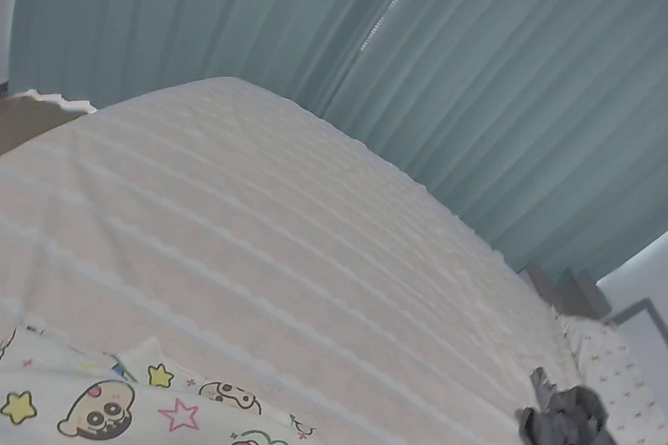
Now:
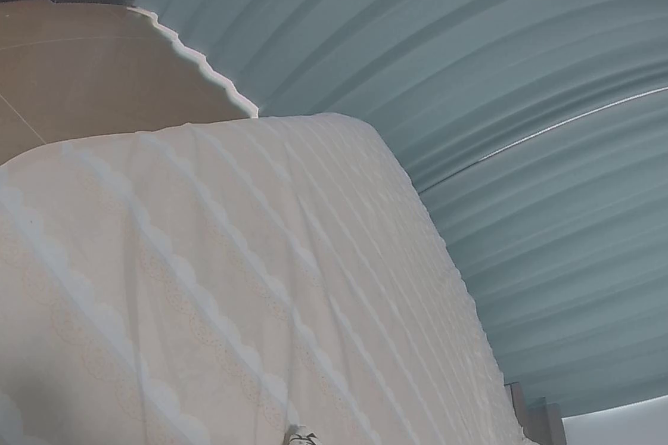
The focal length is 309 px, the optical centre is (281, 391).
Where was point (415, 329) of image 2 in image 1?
[280, 213]
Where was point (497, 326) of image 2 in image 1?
[476, 208]
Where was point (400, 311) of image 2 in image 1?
[244, 202]
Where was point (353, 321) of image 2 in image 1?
[143, 225]
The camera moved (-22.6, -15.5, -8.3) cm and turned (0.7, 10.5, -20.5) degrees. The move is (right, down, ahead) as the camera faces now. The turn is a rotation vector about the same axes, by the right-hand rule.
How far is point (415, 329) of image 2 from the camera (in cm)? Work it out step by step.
Match in image 1: (280, 213)
Lens distortion: too large to triangulate
Estimated depth ≈ 52.3 cm
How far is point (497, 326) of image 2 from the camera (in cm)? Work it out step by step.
Match in image 1: (476, 208)
Lens distortion: too large to triangulate
Estimated depth ≈ 140.8 cm
